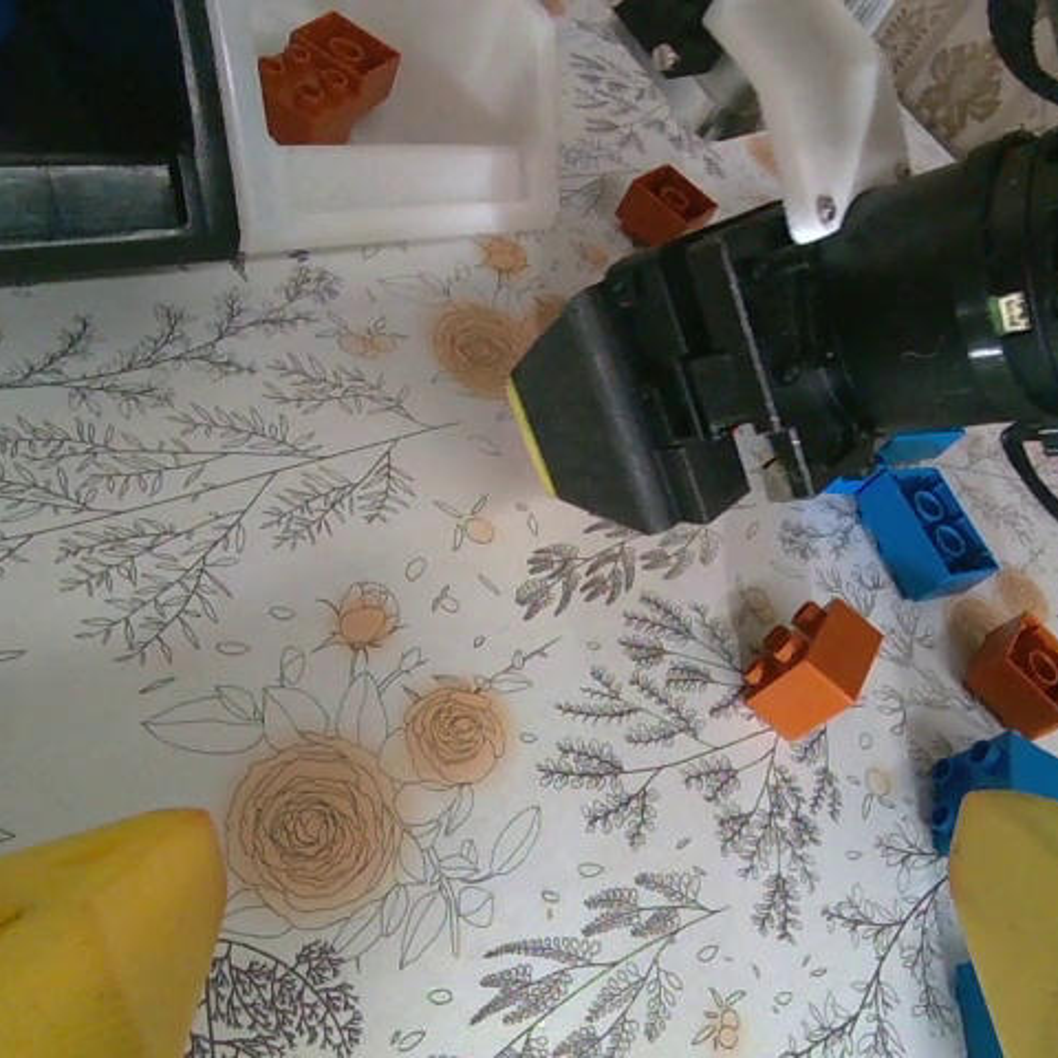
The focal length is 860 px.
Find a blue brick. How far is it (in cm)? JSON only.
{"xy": [937, 556], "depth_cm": 30.9}
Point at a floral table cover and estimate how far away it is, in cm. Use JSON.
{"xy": [212, 534], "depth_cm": 22.4}
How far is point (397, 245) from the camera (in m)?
0.316
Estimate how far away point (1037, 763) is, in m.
0.259
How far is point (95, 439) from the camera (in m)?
0.225
